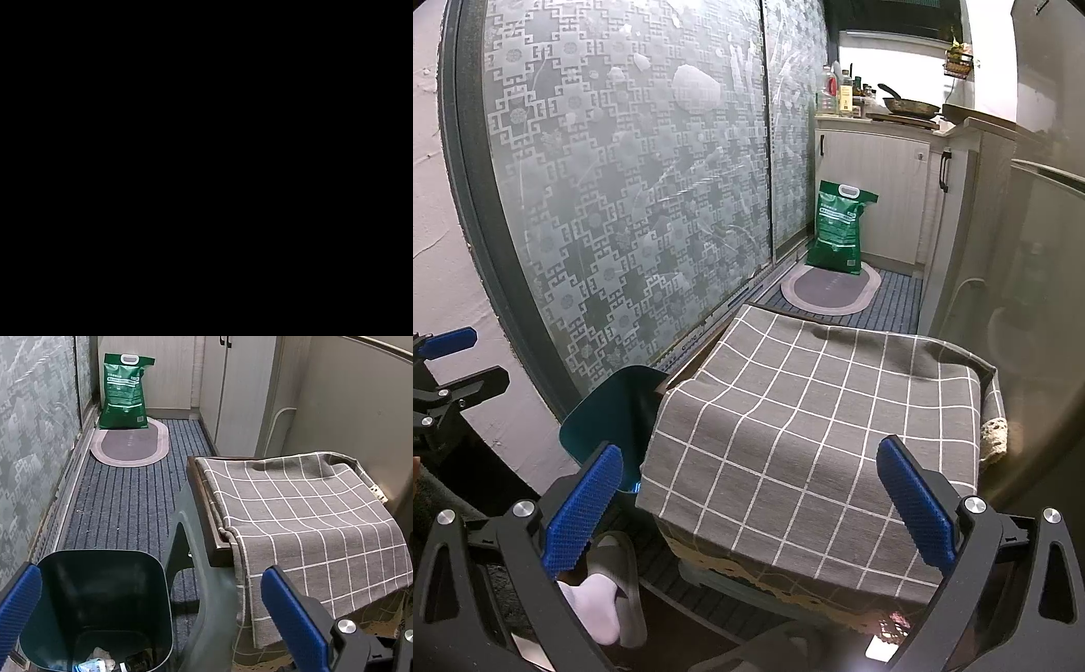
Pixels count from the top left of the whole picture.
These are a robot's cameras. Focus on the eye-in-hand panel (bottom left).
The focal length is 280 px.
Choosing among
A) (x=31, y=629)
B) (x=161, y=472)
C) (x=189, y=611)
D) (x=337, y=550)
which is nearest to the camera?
(x=337, y=550)

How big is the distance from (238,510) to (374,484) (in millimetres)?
276

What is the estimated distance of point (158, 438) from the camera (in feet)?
4.528

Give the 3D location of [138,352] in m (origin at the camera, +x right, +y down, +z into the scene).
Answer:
(-0.335, -0.818, 1.290)

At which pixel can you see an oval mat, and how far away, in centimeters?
(128,447), 127.5 centimeters

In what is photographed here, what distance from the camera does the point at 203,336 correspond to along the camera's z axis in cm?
130.4

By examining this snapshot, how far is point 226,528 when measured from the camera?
0.289m

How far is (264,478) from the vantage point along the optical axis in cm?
39.3

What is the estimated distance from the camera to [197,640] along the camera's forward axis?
1.063ft

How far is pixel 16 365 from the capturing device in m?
0.416

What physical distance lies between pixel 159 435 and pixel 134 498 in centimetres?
54.5

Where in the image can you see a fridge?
(385, 348)

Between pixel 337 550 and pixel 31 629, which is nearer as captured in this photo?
pixel 337 550

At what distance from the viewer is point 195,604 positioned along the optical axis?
2.314ft

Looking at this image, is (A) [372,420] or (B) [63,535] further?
(B) [63,535]

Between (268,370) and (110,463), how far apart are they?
2.561 ft

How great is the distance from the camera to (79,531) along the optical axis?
82.6cm

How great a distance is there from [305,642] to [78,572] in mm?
460

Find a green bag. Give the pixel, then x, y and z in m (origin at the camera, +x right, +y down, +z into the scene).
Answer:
(126,393), at (-0.405, -0.583, 1.321)

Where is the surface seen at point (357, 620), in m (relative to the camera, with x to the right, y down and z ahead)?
(0.206, 0.151, 0.300)

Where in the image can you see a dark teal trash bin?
(101, 595)

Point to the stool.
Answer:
(200,625)
